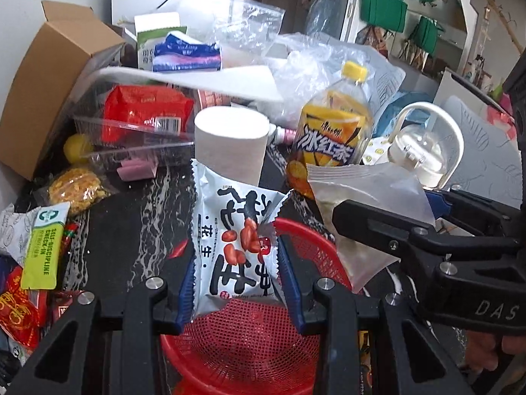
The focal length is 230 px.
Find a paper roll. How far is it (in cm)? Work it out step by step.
Location: (230, 135)
Endpoints: (195, 135), (265, 149)
Apparent size = sqrt((265 - 195)^2 + (149 - 135)^2) = 71 px
Real size ≈ 7.0 cm
Depth = focal length * real size / apparent size = 230 * 7.0 / 71 = 22.7 cm
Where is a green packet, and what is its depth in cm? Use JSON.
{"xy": [42, 247], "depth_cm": 18.4}
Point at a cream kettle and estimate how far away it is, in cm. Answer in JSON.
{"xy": [413, 147], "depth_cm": 19.6}
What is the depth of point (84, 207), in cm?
27.0
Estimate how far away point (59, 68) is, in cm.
19.4
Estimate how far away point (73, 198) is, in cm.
25.9
